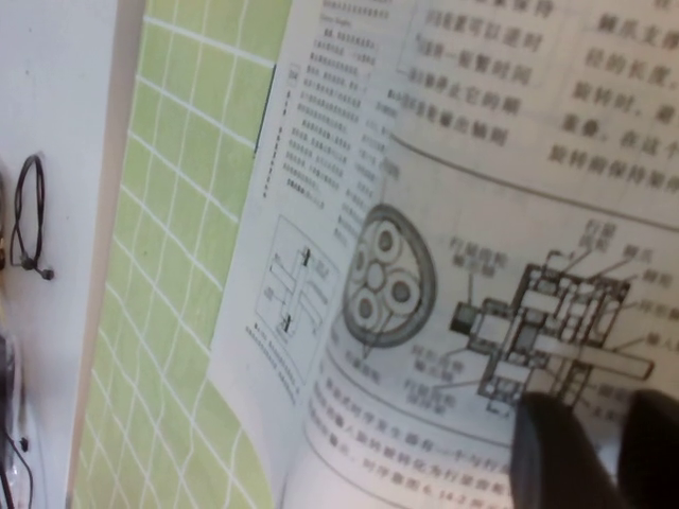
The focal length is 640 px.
how far the surface at (250, 398) from the surface at (316, 319)
In m, please.
0.074 metres

How much distance separates the camera from the surface at (268, 365) (m)?
0.299 metres

Say which is more distant from the camera: the surface at (250, 398) or the surface at (316, 319).
The surface at (250, 398)

Camera-to-surface at (289, 253) range (m)?
0.287 metres

what is distance of the surface at (202, 350) to the camera
In m, please.
0.368 metres

Now determine: the surface at (111, 110) or the surface at (288, 94), which is farther from the camera?
The surface at (111, 110)

Length of the straight line joining the surface at (289, 253) and the surface at (202, 350) (m)?
0.112 metres

